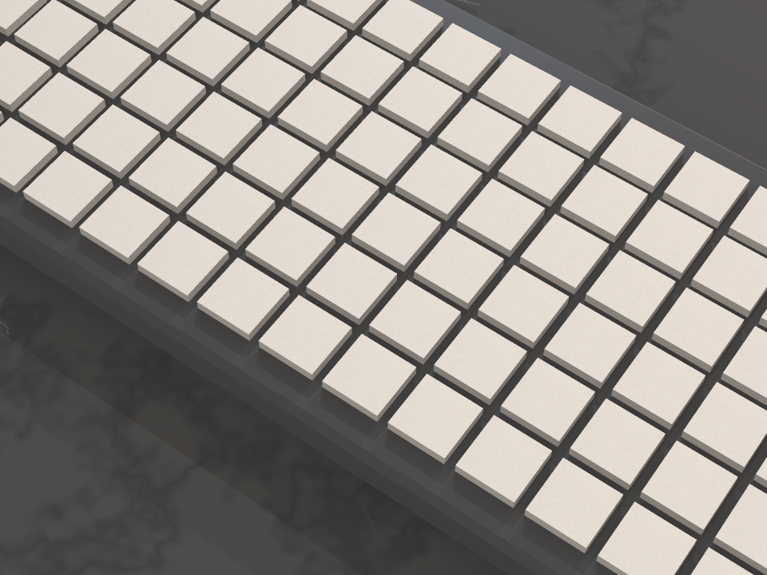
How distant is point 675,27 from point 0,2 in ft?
0.63

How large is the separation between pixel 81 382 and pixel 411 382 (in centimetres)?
8.3

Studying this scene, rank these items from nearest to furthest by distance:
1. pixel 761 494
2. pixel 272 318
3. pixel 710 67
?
pixel 761 494 < pixel 272 318 < pixel 710 67

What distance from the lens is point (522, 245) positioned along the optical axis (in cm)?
39.9

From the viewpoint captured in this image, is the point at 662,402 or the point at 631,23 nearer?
the point at 662,402

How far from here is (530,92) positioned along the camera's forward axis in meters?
0.42

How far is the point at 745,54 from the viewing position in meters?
0.45

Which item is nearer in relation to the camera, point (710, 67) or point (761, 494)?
point (761, 494)

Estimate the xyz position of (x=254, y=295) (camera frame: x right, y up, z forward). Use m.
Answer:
(-0.032, -0.002, 0.387)

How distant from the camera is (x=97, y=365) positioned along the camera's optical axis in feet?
1.30

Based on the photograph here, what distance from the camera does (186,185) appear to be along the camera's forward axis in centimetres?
40.5

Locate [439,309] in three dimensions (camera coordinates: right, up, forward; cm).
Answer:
(1.3, -0.5, 38.5)

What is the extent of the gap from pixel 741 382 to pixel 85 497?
0.518 ft

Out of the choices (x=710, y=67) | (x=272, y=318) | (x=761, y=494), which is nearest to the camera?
(x=761, y=494)

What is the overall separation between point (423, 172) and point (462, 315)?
4.2cm

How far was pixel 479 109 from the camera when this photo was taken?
419mm

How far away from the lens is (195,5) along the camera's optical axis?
1.445 feet

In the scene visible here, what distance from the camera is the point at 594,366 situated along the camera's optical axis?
0.38 metres

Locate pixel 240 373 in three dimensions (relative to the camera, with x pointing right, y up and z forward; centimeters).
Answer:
(-3.4, -2.1, 38.0)

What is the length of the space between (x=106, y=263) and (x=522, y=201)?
0.347ft

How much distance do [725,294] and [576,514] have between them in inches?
2.80

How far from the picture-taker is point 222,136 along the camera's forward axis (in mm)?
414
